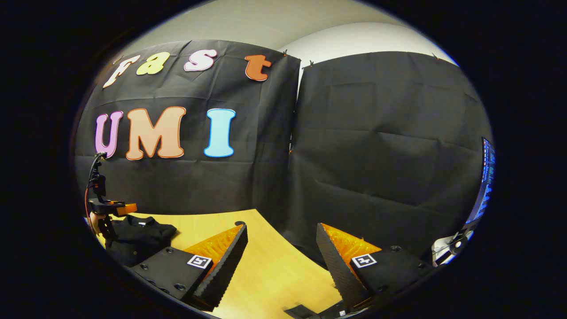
Input: What is the depth value of the spot at pixel (x=233, y=149) (centimeters)? Round it. Format: JSON
Output: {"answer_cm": 77}
Input: As seen in the photo, which lies farther from the camera: the spot at pixel (x=311, y=209) or the spot at pixel (x=207, y=188)? Format: JSON
Output: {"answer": "spot at pixel (x=311, y=209)"}
Input: Distance of the spot at pixel (x=223, y=122) from the lens (centimeters)? Round it. Format: JSON
Output: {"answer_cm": 70}
Input: What's the distance from my viewpoint to the spot at pixel (x=189, y=173) (centimeters)? Round it. Format: JSON
Output: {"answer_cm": 65}
